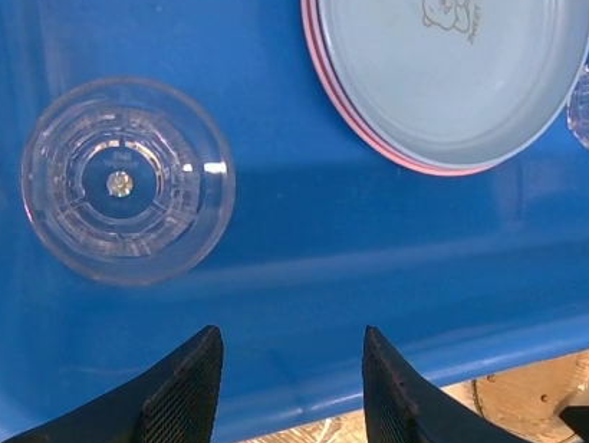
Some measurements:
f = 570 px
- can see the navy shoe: false
- plates position in the image: (457, 30)
